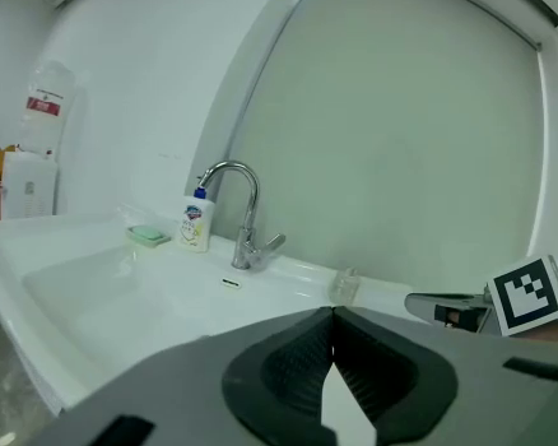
Where along the depth axis is the tap, counting from the camera, in cm? Leave out the unit.
Answer:
50.6
Depth to point (153,209), please. [cm] Leave out the unit.
Answer:
64.0
